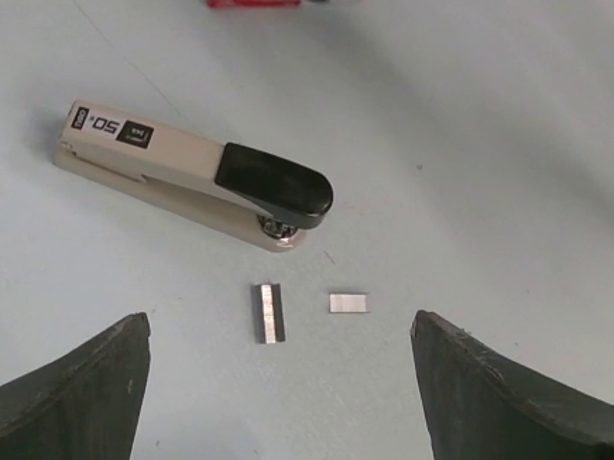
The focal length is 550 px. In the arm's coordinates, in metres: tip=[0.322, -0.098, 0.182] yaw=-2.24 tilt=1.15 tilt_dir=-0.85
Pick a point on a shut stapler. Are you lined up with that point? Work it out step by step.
Shut stapler: at (189, 179)
Going straight down, the gripper lands at: (167, 358)
Error right in the image ~ 0.000 m
Error up in the image ~ 0.089 m
Image right, in the arm's axes = (cos(yaw), sin(yaw)) = (cos(-2.24), sin(-2.24)) = (-0.620, -0.784)
Image up, in the arm's axes = (-sin(yaw), cos(yaw)) = (0.784, -0.620)
Move = error right * image right + error up * image up = 0.000 * (-0.620, -0.784) + 0.089 * (0.784, -0.620) = (0.070, -0.055) m
New position = tip + move = (0.322, -0.098) + (0.070, -0.055) = (0.392, -0.153) m
Length of the move = sqrt(0.070**2 + (-0.055)**2) = 0.089 m
Lined up (within 0.02 m)? 0.089 >= 0.02, so no
